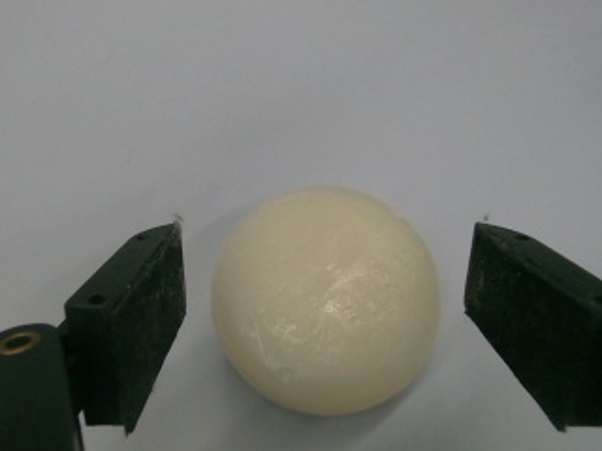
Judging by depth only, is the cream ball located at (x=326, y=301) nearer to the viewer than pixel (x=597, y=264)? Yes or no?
Yes.
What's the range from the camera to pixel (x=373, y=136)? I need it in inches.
Approximately 7 inches.
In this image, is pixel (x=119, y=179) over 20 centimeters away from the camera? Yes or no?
No.
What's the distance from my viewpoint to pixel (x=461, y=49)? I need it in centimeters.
Approximately 21 centimeters.
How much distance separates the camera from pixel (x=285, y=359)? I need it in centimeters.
Approximately 10 centimeters.
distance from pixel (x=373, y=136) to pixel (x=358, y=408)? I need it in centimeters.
Approximately 12 centimeters.
